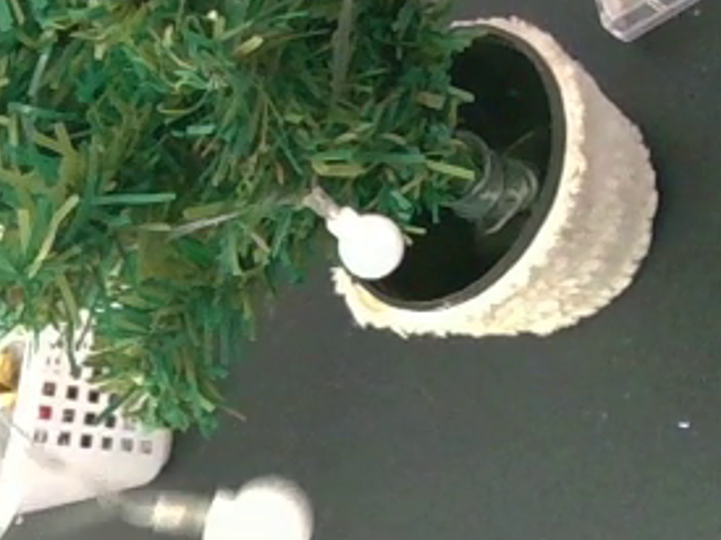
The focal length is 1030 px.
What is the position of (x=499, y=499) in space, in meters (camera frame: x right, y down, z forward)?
(0.050, 0.083, 0.377)

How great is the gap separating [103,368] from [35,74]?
0.235 feet

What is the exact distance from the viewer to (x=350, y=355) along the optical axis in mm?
446

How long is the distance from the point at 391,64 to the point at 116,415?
27.1cm

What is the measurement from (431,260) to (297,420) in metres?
0.142

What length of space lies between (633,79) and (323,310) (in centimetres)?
17.1

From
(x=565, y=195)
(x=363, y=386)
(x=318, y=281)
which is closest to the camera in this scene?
(x=565, y=195)

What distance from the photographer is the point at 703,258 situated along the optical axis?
13.35 inches

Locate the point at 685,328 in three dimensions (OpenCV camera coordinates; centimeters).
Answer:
(10.5, 1.9, 33.8)

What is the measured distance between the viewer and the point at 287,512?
45.5 cm

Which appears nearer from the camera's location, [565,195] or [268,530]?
[565,195]

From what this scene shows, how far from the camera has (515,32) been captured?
0.325 metres

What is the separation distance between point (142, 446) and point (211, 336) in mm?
268

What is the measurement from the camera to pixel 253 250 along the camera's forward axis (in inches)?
10.43

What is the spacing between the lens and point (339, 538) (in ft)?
1.407

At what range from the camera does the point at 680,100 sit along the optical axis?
0.356 m

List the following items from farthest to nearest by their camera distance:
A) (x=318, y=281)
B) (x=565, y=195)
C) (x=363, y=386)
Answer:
(x=318, y=281) > (x=363, y=386) > (x=565, y=195)

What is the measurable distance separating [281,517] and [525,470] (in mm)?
133

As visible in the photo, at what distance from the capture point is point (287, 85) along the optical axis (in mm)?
216

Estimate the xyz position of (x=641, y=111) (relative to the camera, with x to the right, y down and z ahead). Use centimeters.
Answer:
(9.9, -5.6, 36.6)

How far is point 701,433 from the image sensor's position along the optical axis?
1.073 feet

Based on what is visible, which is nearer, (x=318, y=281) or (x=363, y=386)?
(x=363, y=386)
